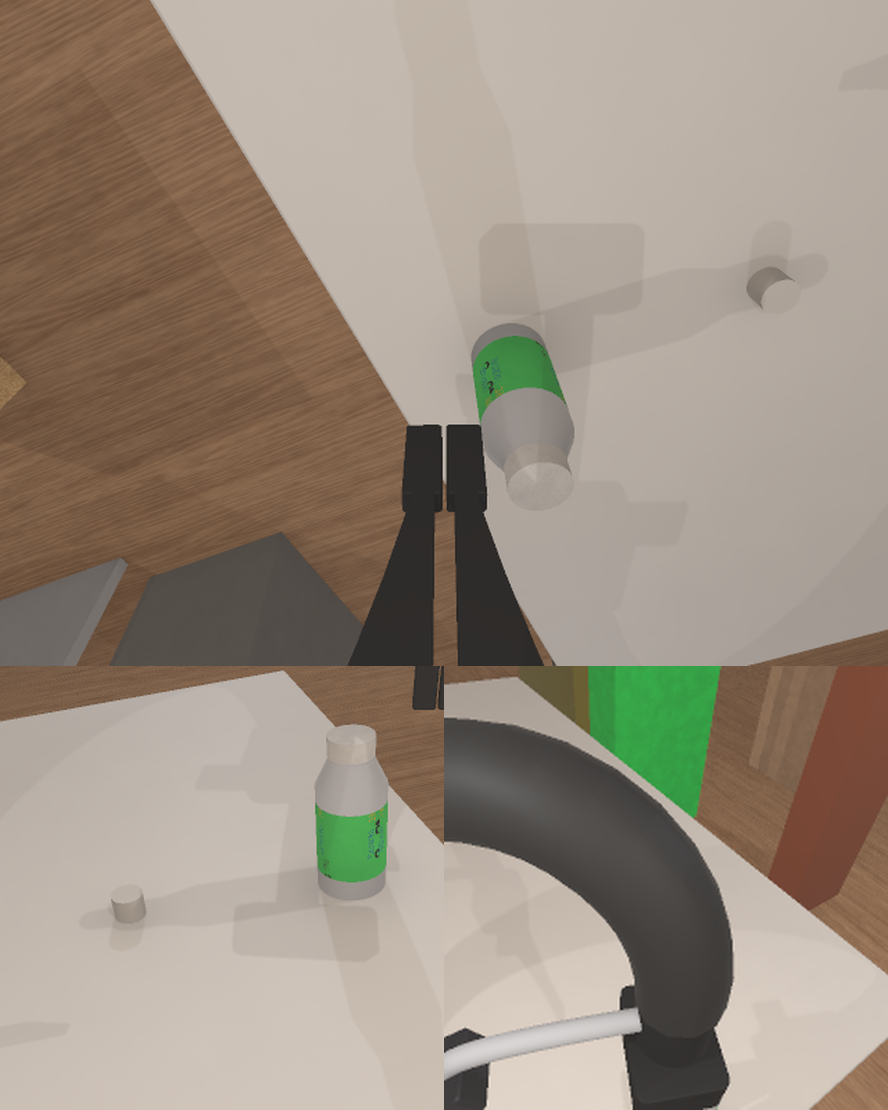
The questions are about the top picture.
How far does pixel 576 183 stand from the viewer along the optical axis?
0.300 m

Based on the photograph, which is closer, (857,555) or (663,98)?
(663,98)

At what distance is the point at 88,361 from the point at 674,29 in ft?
4.410

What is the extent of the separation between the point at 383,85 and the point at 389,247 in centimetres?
8.2

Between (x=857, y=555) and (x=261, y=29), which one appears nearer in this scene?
(x=261, y=29)

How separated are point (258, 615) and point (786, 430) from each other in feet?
4.254

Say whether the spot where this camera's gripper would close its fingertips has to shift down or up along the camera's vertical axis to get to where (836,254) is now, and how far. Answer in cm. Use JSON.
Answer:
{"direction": "up", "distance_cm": 7.6}

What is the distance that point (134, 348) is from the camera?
1.245 metres

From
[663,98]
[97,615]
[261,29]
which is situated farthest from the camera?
[97,615]

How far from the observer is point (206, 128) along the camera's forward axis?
1021mm

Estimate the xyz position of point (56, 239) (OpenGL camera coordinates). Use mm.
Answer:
(-752, 182, -1115)

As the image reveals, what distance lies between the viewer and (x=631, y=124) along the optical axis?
11.25 inches

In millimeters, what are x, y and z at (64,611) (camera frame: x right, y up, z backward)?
(-978, -717, -1482)

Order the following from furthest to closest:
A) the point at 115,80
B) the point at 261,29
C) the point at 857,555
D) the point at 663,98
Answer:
the point at 115,80 > the point at 857,555 > the point at 663,98 > the point at 261,29

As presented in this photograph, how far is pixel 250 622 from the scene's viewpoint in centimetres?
133.0

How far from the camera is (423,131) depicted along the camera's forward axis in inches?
11.18

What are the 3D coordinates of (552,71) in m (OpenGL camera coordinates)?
(0.052, 0.124, -0.272)

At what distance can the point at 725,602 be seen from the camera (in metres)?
0.488

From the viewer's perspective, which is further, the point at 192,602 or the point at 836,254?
the point at 192,602

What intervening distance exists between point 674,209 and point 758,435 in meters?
0.184

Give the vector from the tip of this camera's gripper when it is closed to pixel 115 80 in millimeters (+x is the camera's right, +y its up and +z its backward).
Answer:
(-557, 461, -796)

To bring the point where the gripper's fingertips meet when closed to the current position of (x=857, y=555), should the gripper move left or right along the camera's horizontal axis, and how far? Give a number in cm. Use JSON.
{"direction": "right", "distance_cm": 33.3}

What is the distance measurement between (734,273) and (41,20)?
1.116 metres

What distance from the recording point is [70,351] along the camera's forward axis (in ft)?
4.078

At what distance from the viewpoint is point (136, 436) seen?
4.485 ft

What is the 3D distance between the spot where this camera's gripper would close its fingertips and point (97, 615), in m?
1.681

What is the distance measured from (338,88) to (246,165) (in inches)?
34.06
